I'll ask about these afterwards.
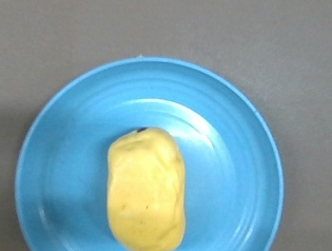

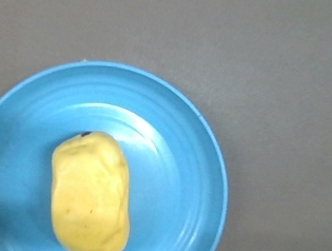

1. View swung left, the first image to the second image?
No
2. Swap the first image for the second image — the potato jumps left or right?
Left
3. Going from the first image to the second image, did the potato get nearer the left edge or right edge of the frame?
Left edge
